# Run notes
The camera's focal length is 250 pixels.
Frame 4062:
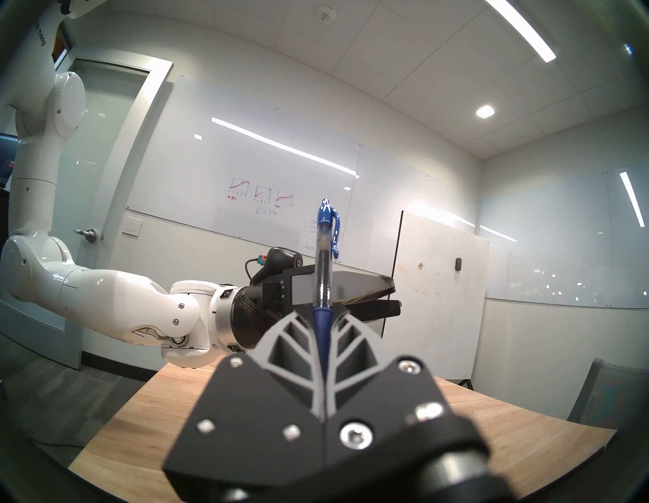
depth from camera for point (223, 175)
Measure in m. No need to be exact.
1.9 meters
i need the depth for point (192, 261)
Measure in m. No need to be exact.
1.8 meters
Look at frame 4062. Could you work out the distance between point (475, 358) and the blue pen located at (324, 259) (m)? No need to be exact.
3.1 meters
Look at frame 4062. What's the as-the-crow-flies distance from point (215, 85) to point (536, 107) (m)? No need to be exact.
3.0 meters
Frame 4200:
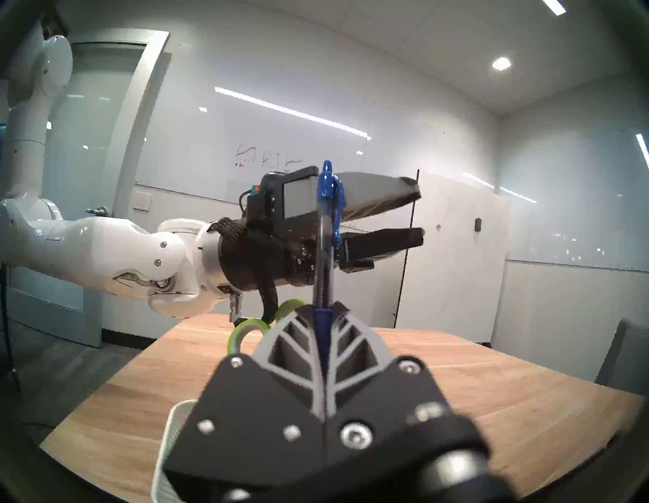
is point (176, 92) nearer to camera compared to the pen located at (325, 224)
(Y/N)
N
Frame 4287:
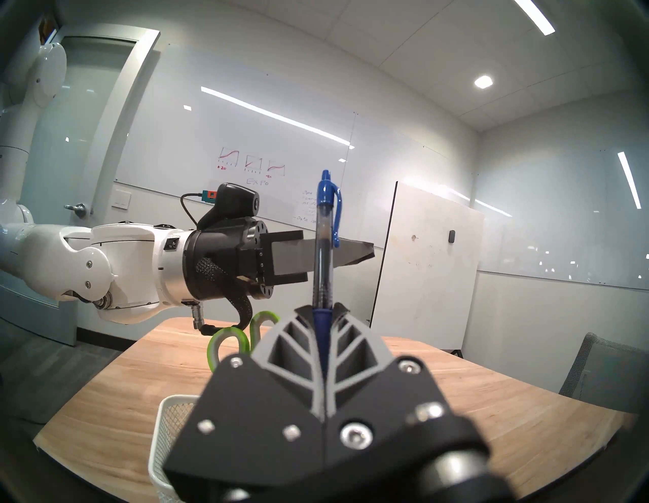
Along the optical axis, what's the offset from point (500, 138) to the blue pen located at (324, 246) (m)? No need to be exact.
-2.5 meters
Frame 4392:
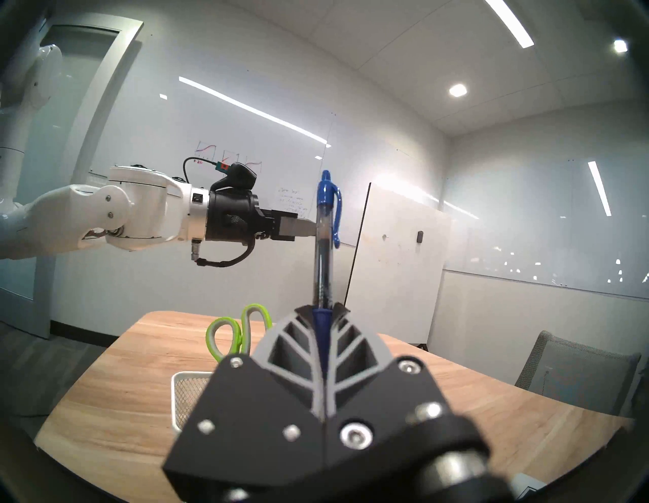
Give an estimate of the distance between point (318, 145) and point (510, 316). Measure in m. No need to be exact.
2.4 meters
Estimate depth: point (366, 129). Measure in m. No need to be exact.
2.5 meters
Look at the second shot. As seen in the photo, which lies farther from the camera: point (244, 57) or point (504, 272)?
Point (504, 272)
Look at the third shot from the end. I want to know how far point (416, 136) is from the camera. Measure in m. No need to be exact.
2.3 meters
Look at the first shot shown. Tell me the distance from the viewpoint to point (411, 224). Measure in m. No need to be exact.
2.2 meters
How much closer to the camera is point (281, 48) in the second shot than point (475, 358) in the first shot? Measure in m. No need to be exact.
0.5 meters
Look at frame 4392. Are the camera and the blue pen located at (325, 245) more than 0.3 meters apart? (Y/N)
N
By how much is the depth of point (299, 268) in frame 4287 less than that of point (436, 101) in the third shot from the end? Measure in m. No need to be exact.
2.2 meters
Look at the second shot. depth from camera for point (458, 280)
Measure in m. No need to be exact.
2.2 meters
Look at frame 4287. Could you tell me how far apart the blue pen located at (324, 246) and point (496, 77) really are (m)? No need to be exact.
3.0 meters
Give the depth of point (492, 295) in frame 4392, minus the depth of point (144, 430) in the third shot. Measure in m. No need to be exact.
2.1 meters
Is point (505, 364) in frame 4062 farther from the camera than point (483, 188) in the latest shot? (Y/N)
N
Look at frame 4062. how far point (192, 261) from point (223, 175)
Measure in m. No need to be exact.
0.7 meters
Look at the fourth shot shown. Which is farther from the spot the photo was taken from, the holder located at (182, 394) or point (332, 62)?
Point (332, 62)
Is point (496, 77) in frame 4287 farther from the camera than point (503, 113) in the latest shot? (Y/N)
N
